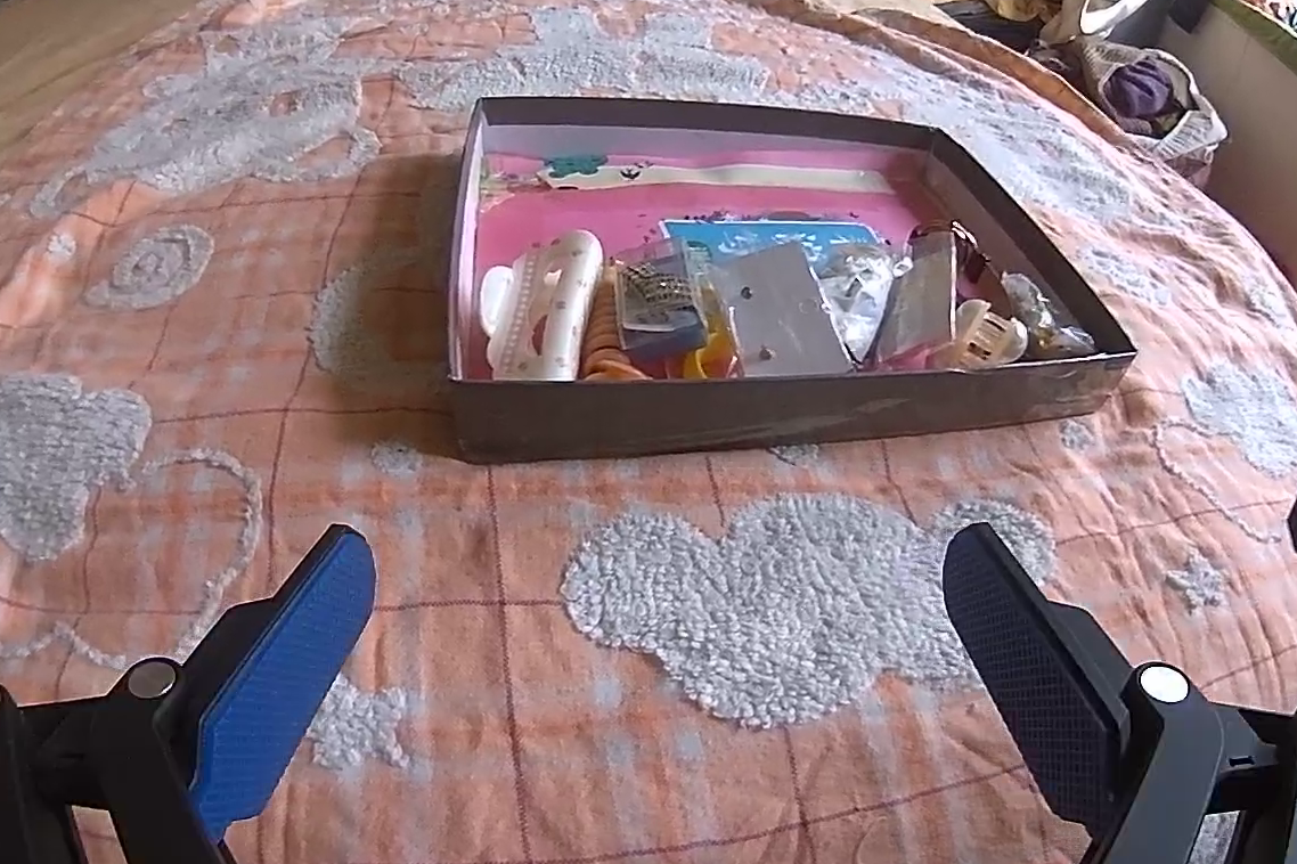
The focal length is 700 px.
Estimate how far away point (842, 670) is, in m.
0.198
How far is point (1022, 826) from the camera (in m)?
0.159
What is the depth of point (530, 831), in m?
0.153
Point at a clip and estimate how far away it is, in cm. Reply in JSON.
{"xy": [531, 302], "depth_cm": 25.7}
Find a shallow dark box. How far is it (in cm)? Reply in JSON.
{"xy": [499, 421], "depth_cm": 22.7}
